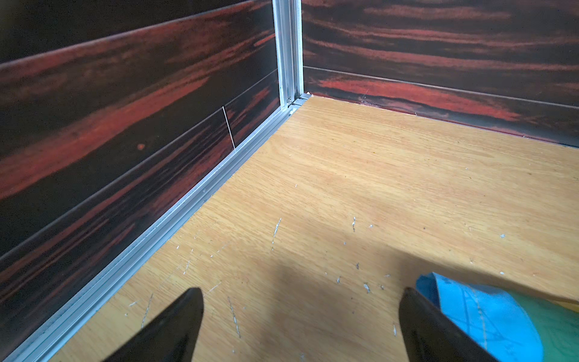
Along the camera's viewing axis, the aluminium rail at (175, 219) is 28 cm out.
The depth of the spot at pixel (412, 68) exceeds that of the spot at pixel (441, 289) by 20 cm.
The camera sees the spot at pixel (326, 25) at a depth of 37 cm.
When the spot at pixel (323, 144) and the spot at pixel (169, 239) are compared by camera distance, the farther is the spot at pixel (323, 144).
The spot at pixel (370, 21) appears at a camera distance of 33 cm.
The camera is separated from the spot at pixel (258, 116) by 42 cm.
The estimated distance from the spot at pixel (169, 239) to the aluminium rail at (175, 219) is 7 cm.
